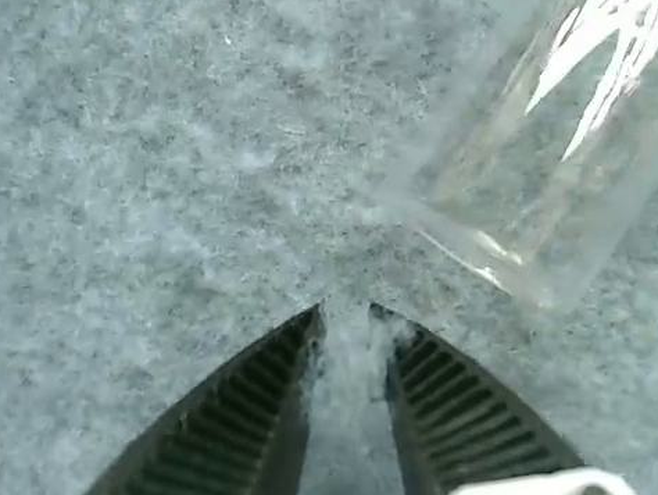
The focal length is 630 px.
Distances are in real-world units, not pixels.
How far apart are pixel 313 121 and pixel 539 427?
0.255 feet

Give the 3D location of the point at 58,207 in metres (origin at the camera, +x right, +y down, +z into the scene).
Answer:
(-0.059, -0.009, 0.142)

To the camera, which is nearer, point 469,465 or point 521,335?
point 469,465

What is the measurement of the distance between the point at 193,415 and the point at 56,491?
0.195ft

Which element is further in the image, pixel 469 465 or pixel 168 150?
pixel 168 150

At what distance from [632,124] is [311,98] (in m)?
0.068

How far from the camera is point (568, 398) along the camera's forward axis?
0.127 meters

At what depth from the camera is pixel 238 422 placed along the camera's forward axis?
0.100 meters

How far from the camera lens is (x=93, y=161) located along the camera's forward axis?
14.1 cm

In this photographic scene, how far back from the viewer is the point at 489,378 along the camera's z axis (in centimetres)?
10.5

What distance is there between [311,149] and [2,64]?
0.240 feet

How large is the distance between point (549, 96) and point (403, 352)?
0.063m

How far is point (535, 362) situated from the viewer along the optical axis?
0.421 ft

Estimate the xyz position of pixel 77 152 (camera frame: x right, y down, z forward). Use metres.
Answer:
(-0.056, -0.021, 0.142)

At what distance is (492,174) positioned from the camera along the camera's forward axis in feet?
0.431

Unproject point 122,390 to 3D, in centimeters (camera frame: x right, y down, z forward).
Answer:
(-4.4, 3.0, 13.8)

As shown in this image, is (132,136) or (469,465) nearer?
(469,465)

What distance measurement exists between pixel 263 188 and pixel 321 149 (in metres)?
0.015

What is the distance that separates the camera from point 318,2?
138 millimetres

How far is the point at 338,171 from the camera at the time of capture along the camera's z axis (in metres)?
0.135

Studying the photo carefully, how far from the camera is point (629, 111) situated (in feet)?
0.422
